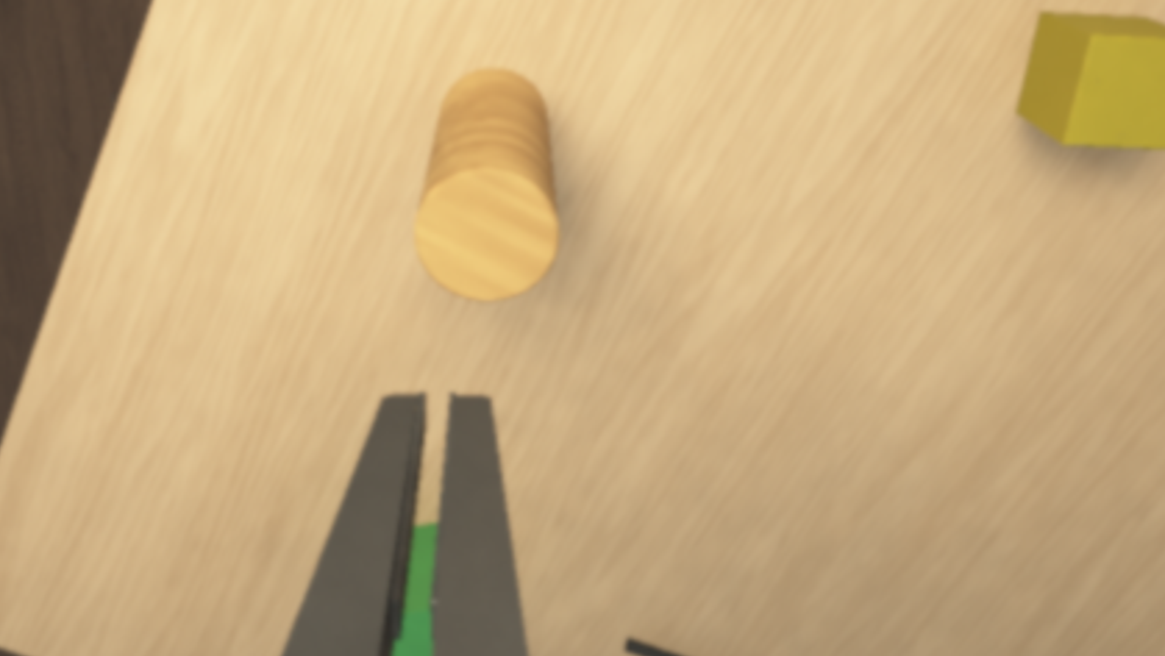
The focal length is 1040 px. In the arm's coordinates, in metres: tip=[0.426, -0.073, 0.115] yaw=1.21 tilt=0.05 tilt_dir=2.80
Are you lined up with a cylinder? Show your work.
Cylinder: pixel (490, 190)
Going straight down, the gripper lands at: (461, 216)
Gap right in the image ≈ 0.005 m
Gap up in the image ≈ 0.005 m
Image right, in the arm's axes = (cos(yaw), sin(yaw)) = (cos(1.21), sin(1.21)) = (0.353, 0.936)
Image up, in the arm's axes = (-sin(yaw), cos(yaw)) = (-0.936, 0.353)
Move = gap right × image right + gap up × image up = 0.005 × (0.353, 0.936) + 0.005 × (-0.936, 0.353) = (-0.003, 0.006) m
Goal = tip + move = (0.426, -0.073) + (-0.003, 0.006) = (0.423, -0.067) m
Distance to move = √((-0.003)² + 0.006²) = 0.007 m
Lined up (within 0.02 m)? 0.007 < 0.02, so yes
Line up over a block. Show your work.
Block: pixel (1110, 79)
Going straight down, the gripper lands at: (461, 216)
Gap right in the image ≈ 0.153 m
Gap up in the image ≈ 0.015 m
Image right, in the arm's axes = (cos(yaw), sin(yaw)) = (cos(1.21), sin(1.21)) = (0.353, 0.936)
Image up, in the arm's axes = (-sin(yaw), cos(yaw)) = (-0.936, 0.353)
Move = gap right × image right + gap up × image up = 0.153 × (0.353, 0.936) + 0.015 × (-0.936, 0.353) = (0.040, 0.149) m
Goal = tip + move = (0.426, -0.073) + (0.040, 0.149) = (0.466, 0.076) m
Distance to move = √(0.040² + 0.149²) = 0.154 m
Lined up before moving (within 0.02 m)? 0.154 ≥ 0.02, so no
